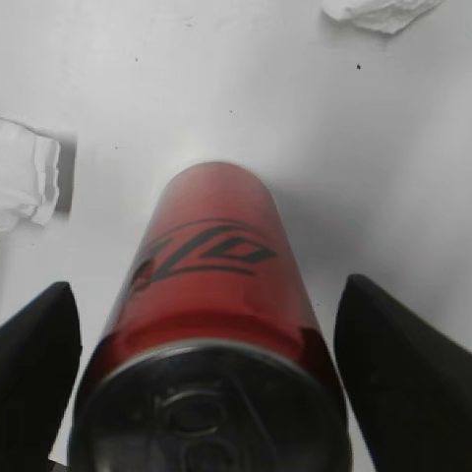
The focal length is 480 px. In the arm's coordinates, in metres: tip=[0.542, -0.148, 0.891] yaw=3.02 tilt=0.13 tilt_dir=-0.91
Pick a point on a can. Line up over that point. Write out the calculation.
Can: pixel (209, 378)
Going straight down, the gripper lands at: (210, 319)
Offset right in the image: about 0.002 m
Offset up in the image: about 0.009 m (measured parallel to the ground, though from here the point appears below the landing spot)
Image right, in the arm's axes = (cos(yaw), sin(yaw)) = (cos(3.02), sin(3.02)) = (-0.993, 0.121)
Image up, in the arm's axes = (-sin(yaw), cos(yaw)) = (-0.121, -0.993)
Move = offset right * image right + offset up * image up = 0.002 * (-0.993, 0.121) + 0.009 * (-0.121, -0.993) = (-0.003, -0.009) m
New position = tip + move = (0.542, -0.148) + (-0.003, -0.009) = (0.539, -0.157) m
Distance to move = sqrt((-0.003)^2 + (-0.009)^2) = 0.009 m
Lined up to begin with (within 0.02 m)? 0.009 < 0.02, so yes
